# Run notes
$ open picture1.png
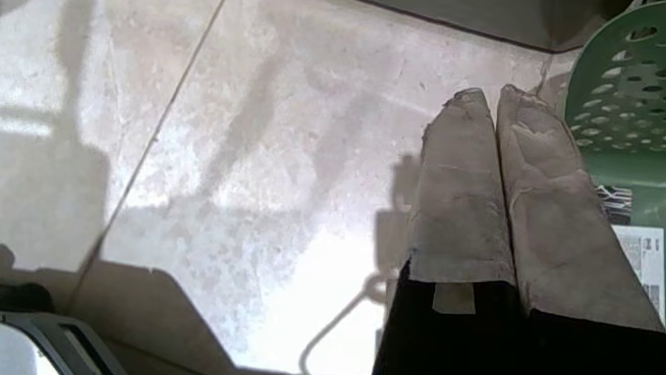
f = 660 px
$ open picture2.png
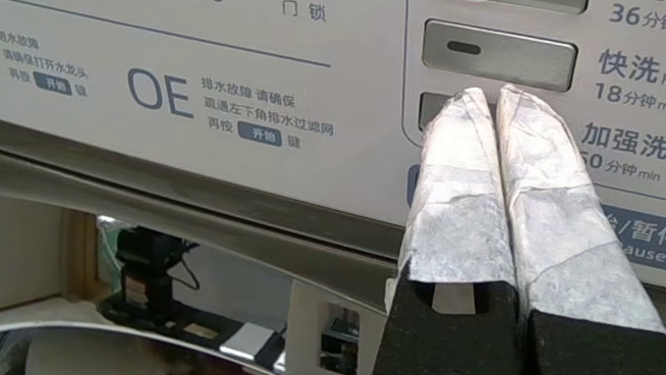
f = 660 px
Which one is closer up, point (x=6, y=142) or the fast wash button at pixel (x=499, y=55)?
The fast wash button at pixel (x=499, y=55)
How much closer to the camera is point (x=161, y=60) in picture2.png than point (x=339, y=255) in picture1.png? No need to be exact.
0.48m
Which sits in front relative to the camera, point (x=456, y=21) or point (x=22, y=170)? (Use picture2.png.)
Point (x=456, y=21)
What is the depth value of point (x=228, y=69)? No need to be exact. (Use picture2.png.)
0.15m
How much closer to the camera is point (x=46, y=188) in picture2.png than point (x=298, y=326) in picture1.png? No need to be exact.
0.42m
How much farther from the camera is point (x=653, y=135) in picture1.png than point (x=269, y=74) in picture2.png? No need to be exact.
0.40m
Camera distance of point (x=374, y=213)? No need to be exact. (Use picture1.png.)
0.64m
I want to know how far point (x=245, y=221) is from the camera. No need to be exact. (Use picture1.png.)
0.65m
